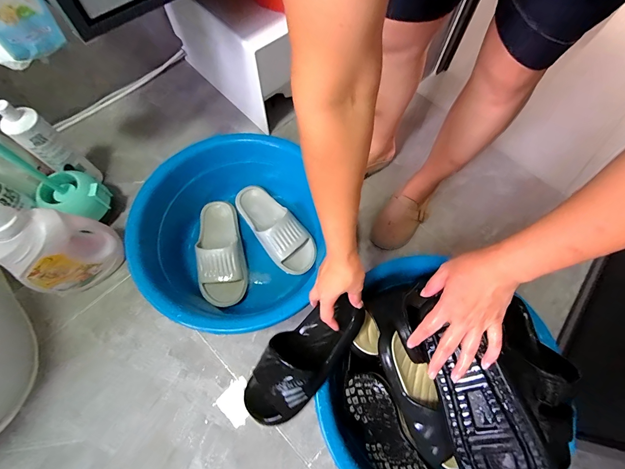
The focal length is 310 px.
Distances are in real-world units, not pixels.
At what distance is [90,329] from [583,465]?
3.490 ft

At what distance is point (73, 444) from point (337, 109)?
2.817 feet

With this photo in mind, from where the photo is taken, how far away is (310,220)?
83.2 cm

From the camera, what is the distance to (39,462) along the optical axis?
2.139ft

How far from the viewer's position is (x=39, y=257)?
2.027 feet

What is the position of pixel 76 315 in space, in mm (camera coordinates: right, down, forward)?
(-565, 194, 758)

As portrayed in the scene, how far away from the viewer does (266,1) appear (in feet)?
2.244

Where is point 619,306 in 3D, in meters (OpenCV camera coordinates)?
(0.703, 0.165, 0.679)

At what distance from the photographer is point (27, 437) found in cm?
66.9

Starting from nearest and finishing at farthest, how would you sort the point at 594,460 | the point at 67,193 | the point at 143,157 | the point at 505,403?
the point at 505,403, the point at 594,460, the point at 67,193, the point at 143,157

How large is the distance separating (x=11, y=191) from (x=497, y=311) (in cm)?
96.5

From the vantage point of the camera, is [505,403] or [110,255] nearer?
[505,403]

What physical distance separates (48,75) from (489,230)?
1.239 metres

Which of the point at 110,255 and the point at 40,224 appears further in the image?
the point at 110,255

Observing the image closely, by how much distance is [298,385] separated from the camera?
19.69 inches

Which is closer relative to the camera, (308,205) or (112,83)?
(308,205)

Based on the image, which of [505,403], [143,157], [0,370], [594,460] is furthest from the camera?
[0,370]

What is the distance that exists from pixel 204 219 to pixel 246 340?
1.086 ft

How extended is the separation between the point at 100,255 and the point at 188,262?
19.1 cm

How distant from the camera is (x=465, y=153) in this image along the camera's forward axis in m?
0.624

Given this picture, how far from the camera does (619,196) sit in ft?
0.814

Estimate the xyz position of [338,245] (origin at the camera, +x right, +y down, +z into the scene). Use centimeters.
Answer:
(3.4, 1.4, 40.2)

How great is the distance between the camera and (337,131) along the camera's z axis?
287 mm
